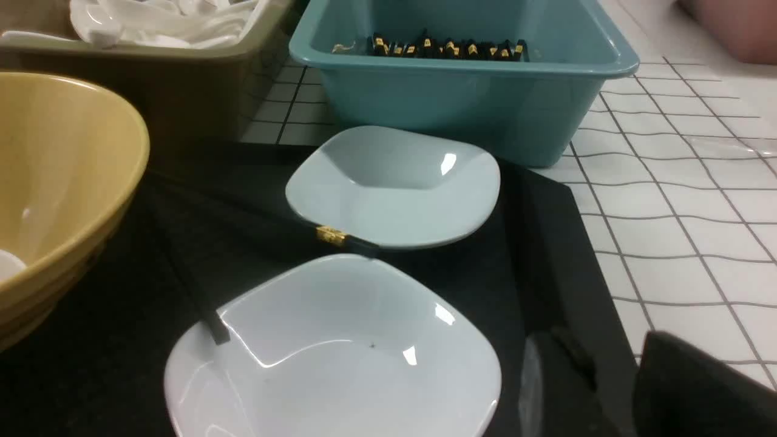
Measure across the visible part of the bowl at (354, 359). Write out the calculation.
Actual size ~ 14.0 cm
Opposite edges: (175, 345), (490, 345)
Size in pixels = 490 - 175 = 315 px
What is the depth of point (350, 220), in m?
0.35
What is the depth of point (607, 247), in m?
0.35
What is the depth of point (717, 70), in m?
0.57
